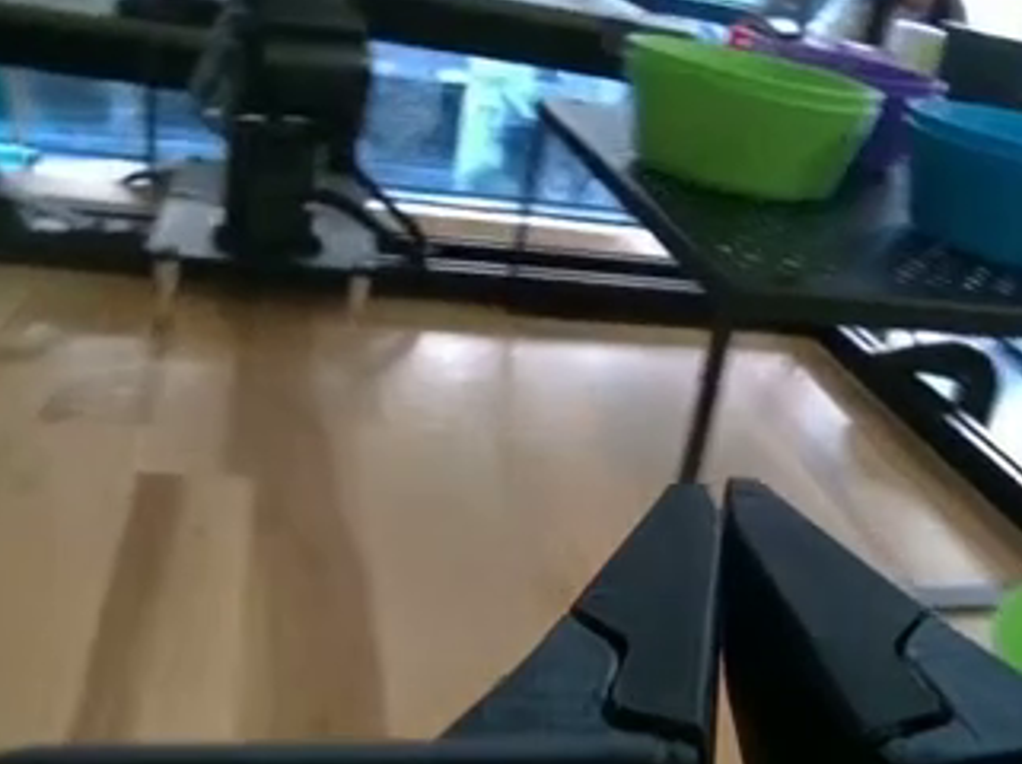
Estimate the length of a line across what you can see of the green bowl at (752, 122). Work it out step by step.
Real size ≈ 10.2 cm
Opposite edges: (634, 96), (853, 151)
Size in pixels = √((853 − 634)² + (151 − 96)²) = 226 px
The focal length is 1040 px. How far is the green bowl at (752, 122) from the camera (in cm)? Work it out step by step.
Depth = focal length × real size / size in pixels = 1040 × 10.2 / 226 = 46.9 cm
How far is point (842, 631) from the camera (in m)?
0.07
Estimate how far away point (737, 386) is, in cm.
62.4
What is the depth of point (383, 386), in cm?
53.2
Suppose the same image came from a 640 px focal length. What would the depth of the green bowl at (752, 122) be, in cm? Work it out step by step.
Depth = focal length × real size / size in pixels = 640 × 10.2 / 226 = 28.9 cm
